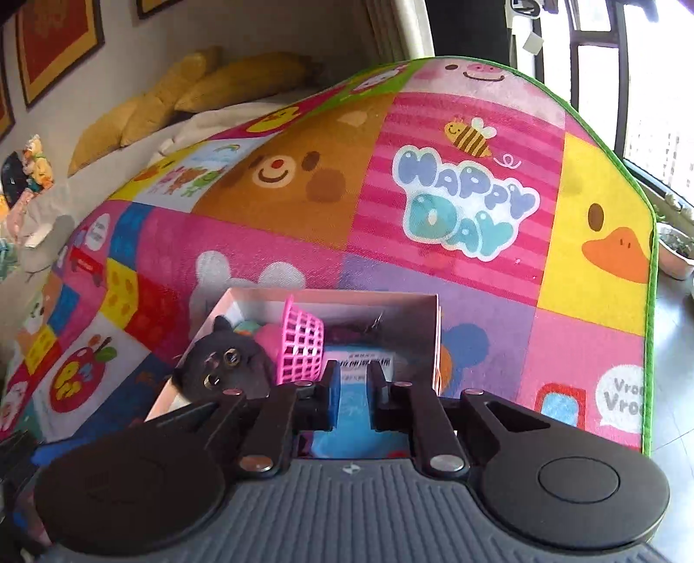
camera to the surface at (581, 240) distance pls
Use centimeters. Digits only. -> 27.0
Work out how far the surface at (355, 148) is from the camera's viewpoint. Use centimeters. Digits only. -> 30.0
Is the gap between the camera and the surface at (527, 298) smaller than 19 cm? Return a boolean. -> False
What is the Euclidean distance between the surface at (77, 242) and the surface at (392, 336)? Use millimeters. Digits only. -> 617
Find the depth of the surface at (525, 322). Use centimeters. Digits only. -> 27.6
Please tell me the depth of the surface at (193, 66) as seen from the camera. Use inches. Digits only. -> 27.9
